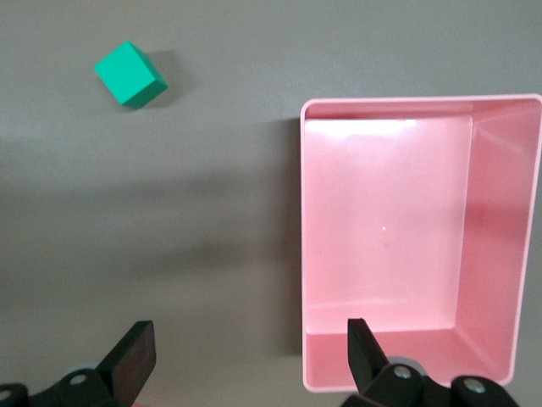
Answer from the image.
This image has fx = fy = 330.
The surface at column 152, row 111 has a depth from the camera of 40.6 centimetres.
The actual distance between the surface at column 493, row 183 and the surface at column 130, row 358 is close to 42.1 centimetres.
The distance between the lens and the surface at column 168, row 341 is 47.1 centimetres.
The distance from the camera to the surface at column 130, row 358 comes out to 12.4 centimetres.
